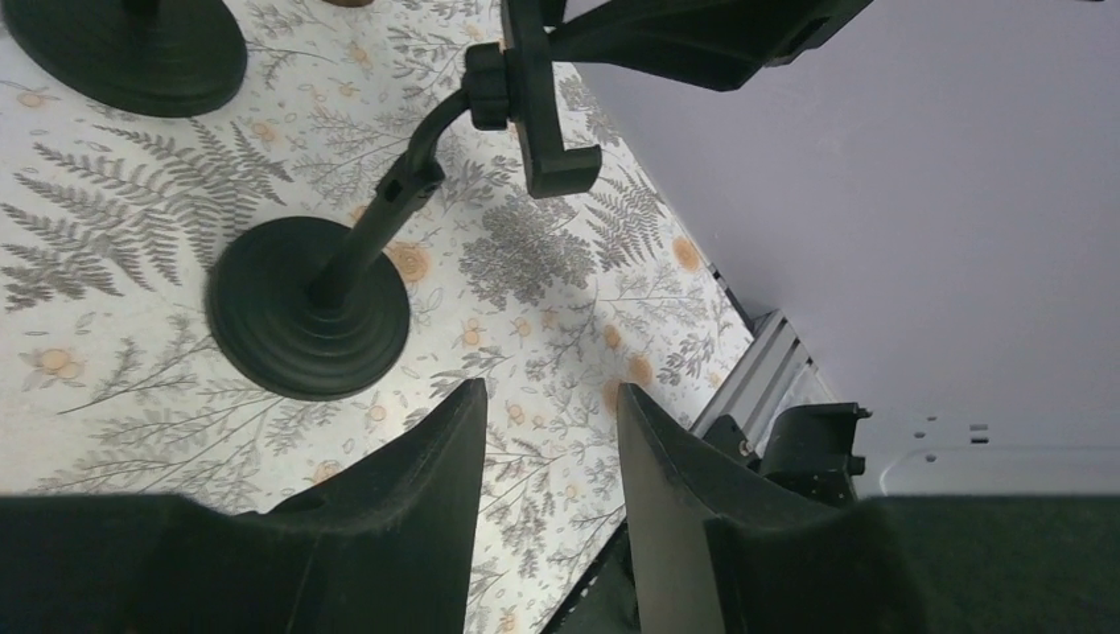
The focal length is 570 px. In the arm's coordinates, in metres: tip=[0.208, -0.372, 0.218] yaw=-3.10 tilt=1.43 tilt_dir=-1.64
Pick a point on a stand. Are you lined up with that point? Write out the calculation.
Stand: at (149, 56)
Where the gripper would land, going straight down: (307, 515)
Gap right in the picture ~ -0.143 m
Gap up in the picture ~ 0.228 m
Picture right, in the arm's axes = (cos(yaw), sin(yaw)) = (cos(-3.10), sin(-3.10)) = (-0.999, -0.042)
Picture up, in the arm's axes = (-sin(yaw), cos(yaw)) = (0.042, -0.999)
Move = gap right * picture right + gap up * picture up = -0.143 * (-0.999, -0.042) + 0.228 * (0.042, -0.999) = (0.152, -0.222) m
Target = tip + move = (0.208, -0.372) + (0.152, -0.222) = (0.360, -0.594) m
Distance to move = sqrt(0.152**2 + (-0.222)**2) = 0.269 m
Lined up (within 0.02 m)? 0.269 >= 0.02, so no
